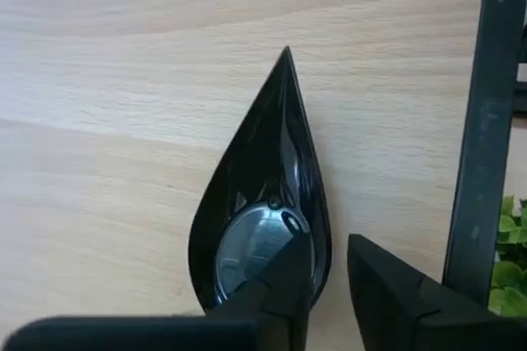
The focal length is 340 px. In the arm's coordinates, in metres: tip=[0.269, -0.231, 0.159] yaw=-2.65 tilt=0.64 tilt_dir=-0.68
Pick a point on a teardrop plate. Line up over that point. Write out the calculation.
Teardrop plate: at (266, 198)
Spot straight below the gripper: (329, 245)
Error right in the image ≈ -0.020 m
Error up in the image ≈ 0.015 m
Image right, in the arm's axes = (cos(yaw), sin(yaw)) = (cos(-2.65), sin(-2.65)) = (-0.882, -0.472)
Image up, in the arm's axes = (-sin(yaw), cos(yaw)) = (0.472, -0.882)
Move = error right × image right + error up × image up = -0.020 × (-0.882, -0.472) + 0.015 × (0.472, -0.882) = (0.025, -0.004) m
Goal = tip + move = (0.269, -0.231) + (0.025, -0.004) = (0.294, -0.235) m
Length of the move = √(0.025² + (-0.004)²) = 0.025 m
Lined up already (within 0.02 m)? 0.025 ≥ 0.02, so no
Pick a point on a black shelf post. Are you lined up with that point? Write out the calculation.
Black shelf post: at (484, 146)
Spot straight below the gripper: (329, 245)
Error right in the image ≈ 0.045 m
Error up in the image ≈ 0.026 m
Image right, in the arm's axes = (cos(yaw), sin(yaw)) = (cos(-2.65), sin(-2.65)) = (-0.882, -0.472)
Image up, in the arm's axes = (-sin(yaw), cos(yaw)) = (0.472, -0.882)
Move = error right × image right + error up × image up = 0.045 × (-0.882, -0.472) + 0.026 × (0.472, -0.882) = (-0.027, -0.044) m
Goal = tip + move = (0.269, -0.231) + (-0.027, -0.044) = (0.242, -0.275) m
Length of the move = √((-0.027)² + (-0.044)²) = 0.052 m
Lined up (within 0.02 m)? 0.052 ≥ 0.02, so no
